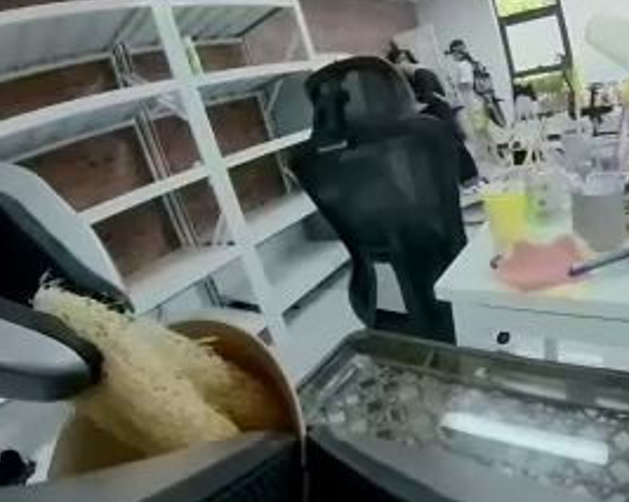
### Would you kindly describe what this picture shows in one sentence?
A gripper holds a beige, fibrous object at a brown round container, with a black office chair, white shelves and a cluttered white table behind.

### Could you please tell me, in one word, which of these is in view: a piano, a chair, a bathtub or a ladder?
Chair

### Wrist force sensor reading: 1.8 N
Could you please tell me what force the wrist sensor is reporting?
The wrist sensor is reporting a force of 1.8 N.

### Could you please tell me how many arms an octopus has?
An octopus has eight arms.

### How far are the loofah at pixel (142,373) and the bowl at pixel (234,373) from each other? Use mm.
Around 39 mm.

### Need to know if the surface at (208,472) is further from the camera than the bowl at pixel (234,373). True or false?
False.

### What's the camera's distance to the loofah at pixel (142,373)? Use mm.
Around 95 mm.

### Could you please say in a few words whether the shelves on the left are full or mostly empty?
Mostly empty

